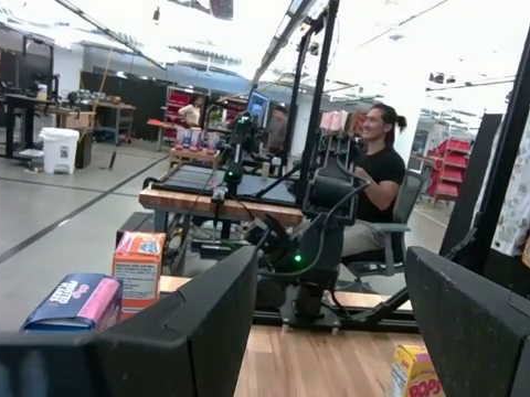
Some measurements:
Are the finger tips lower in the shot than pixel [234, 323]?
No.
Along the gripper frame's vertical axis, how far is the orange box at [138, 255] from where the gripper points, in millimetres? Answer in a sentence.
It's 102 mm down in the gripper's frame.
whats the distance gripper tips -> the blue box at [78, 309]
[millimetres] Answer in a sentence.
The gap is 197 mm.
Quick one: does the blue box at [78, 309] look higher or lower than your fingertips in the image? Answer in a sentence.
The blue box at [78, 309] is lower in the image.
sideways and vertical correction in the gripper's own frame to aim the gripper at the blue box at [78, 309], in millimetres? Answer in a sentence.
It's 153 mm to the left and 86 mm down.
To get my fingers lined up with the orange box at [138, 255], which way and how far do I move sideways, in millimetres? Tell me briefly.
Best guess: 162 mm to the left.
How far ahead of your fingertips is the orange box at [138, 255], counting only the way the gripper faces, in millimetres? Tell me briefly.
About 193 mm, forward only.
